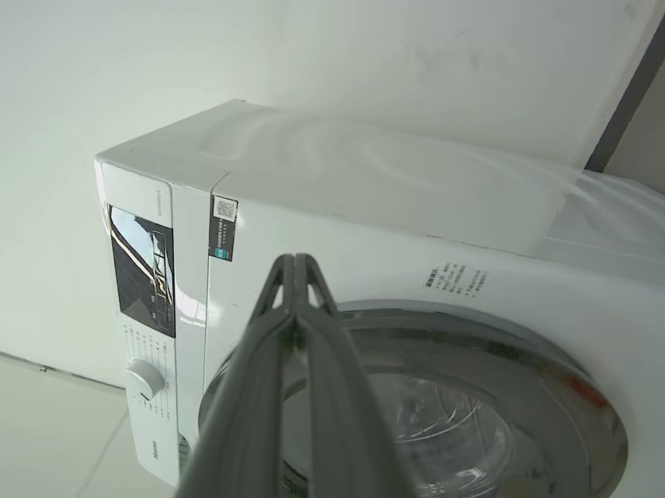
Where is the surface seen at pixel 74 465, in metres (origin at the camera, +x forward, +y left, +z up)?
(1.068, 0.892, -0.759)

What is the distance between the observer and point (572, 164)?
846mm

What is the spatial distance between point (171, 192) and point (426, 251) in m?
0.238

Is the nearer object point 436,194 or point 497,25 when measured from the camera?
point 436,194

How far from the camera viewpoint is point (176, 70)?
78.7cm

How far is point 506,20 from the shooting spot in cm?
71.7

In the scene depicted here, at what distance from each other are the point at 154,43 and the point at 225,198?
721mm

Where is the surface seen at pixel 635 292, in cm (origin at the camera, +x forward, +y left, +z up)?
(32.2, -26.2, -3.8)

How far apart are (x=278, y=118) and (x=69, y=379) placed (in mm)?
1497

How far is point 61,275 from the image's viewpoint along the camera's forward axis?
3.652ft

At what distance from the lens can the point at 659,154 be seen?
0.716m

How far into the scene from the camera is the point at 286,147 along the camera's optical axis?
47.1 centimetres

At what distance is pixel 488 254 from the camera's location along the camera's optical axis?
12.27 inches

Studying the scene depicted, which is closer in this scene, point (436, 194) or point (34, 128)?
point (436, 194)

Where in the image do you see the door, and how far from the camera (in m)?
(570,394), 0.335 m

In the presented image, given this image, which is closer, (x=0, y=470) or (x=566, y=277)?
(x=566, y=277)

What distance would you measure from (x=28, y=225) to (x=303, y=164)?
115.1cm

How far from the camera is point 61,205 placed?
0.973 meters
